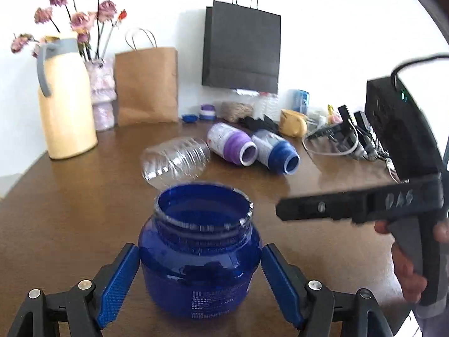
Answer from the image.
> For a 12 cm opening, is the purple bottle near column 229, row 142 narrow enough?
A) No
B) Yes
B)
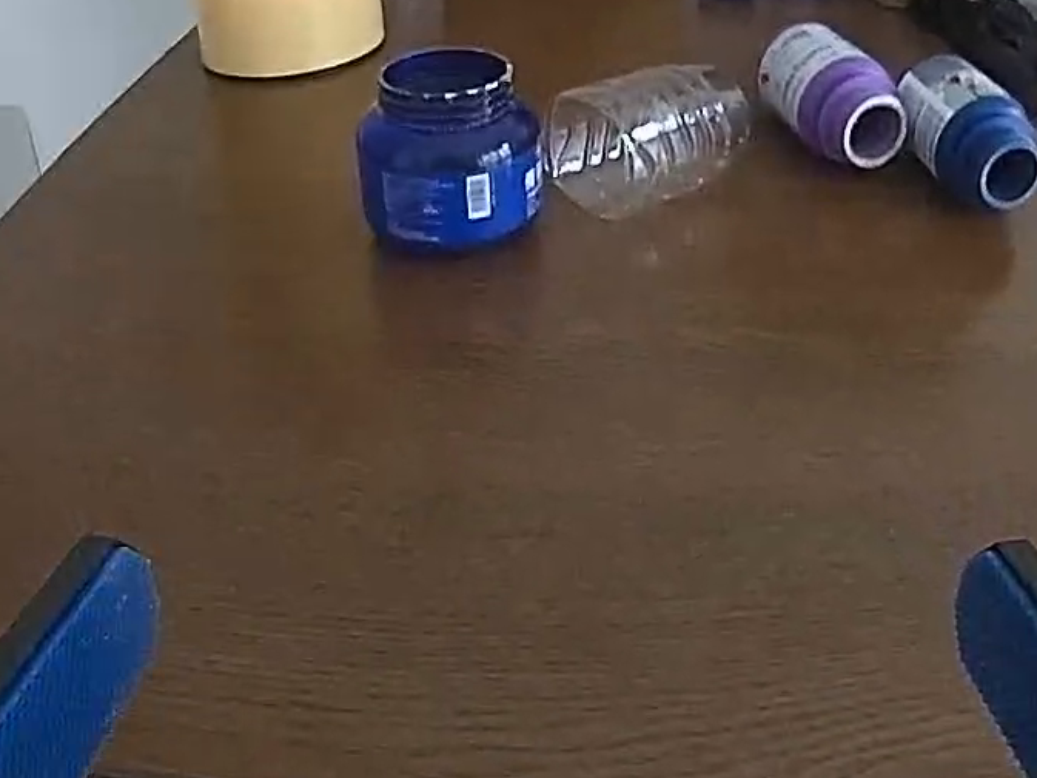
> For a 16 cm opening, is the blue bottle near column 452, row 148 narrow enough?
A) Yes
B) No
A)
